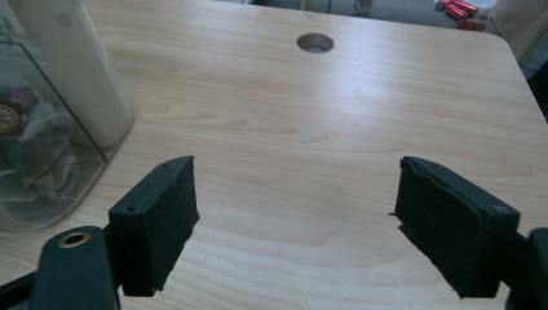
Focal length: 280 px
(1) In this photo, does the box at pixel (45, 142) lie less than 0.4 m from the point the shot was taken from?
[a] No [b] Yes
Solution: b
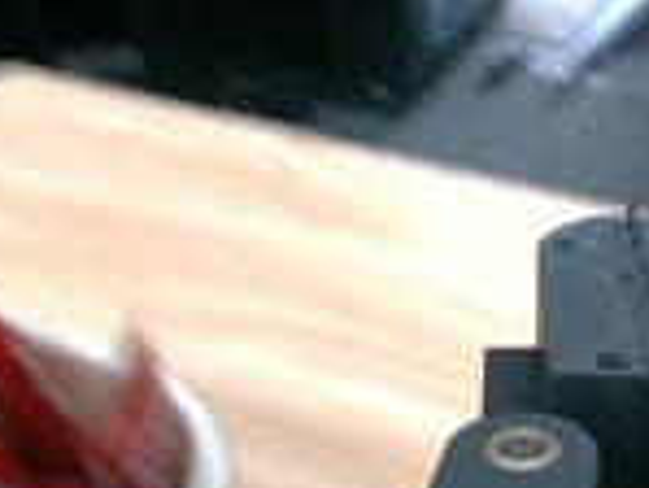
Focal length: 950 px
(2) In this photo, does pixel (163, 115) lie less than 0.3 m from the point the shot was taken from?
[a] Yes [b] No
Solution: b
